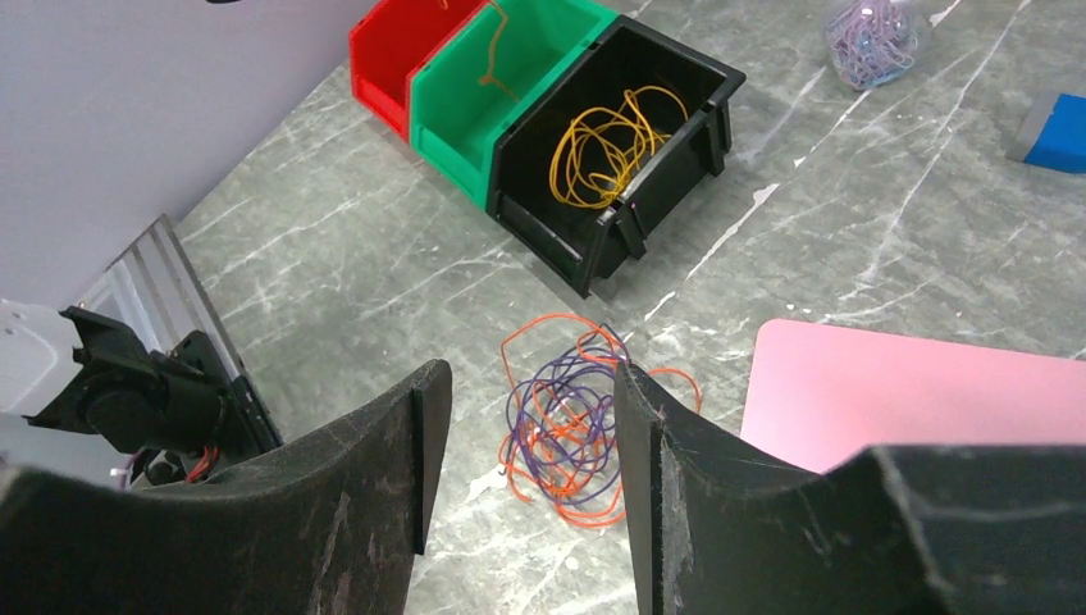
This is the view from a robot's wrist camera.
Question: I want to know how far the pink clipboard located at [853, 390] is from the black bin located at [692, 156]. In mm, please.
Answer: Roughly 189 mm.

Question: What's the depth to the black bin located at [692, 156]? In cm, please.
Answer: 39.7 cm, roughly.

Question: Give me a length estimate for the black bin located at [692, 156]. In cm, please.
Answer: Looks like 18.3 cm.

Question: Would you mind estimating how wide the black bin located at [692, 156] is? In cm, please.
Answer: Approximately 12.8 cm.

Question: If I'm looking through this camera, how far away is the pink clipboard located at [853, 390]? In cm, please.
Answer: Somewhere near 34.5 cm.

